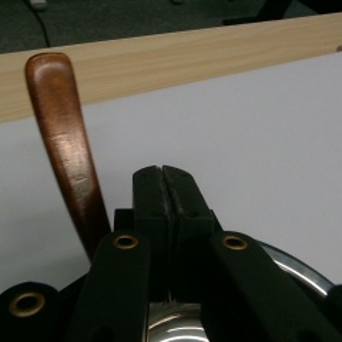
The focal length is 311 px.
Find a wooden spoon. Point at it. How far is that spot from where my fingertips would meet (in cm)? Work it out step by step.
Where the fingertips would meet: pixel (159, 191), depth ≈ 11.4 cm
Wooden spoon: pixel (66, 150), depth ≈ 8.6 cm
Forward = object depth − fingertip depth = 8.6 − 11.4 = -2.8 cm
Right of the fingertips ≈ -2.8 cm
Down from the fingertips ≈ -1.3 cm
Total distance = √(forward² + right² + down²) = √((-2.8)² + (-2.8)² + (-1.3)²) = 4.2 cm
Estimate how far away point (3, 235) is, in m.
0.16
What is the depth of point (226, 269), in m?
0.06
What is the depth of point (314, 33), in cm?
38.2
